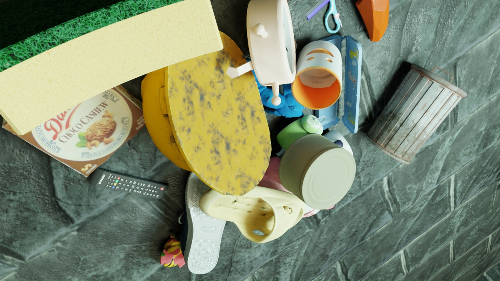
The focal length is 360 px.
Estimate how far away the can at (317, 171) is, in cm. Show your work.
Edges: (288, 147), (347, 192)
Real size parallel to the image plane ≈ 14.0 cm
Size in pixels = √((347 − 288)² + (192 − 147)²) = 74 px
Depth = focal length × real size / size in pixels = 360 × 14.0 / 74 = 68.1 cm
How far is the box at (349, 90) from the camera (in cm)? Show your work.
Edges: (337, 34), (331, 126)
Real size parallel to the image plane ≈ 18.4 cm
Size in pixels = √((337 − 331)² + (126 − 34)²) = 92 px
Depth = focal length × real size / size in pixels = 360 × 18.4 / 92 = 72.0 cm
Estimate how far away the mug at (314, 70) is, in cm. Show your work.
Edges: (316, 40), (316, 109)
Real size parallel to the image plane ≈ 12.1 cm
Size in pixels = 109 − 40 = 69 px
Depth = focal length × real size / size in pixels = 360 × 12.1 / 69 = 63.1 cm
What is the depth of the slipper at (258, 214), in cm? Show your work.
Edges: (199, 199), (298, 222)
Real size parallel to the image plane ≈ 19.5 cm
Size in pixels = √((298 − 199)² + (222 − 199)²) = 102 px
Depth = focal length × real size / size in pixels = 360 × 19.5 / 102 = 68.8 cm
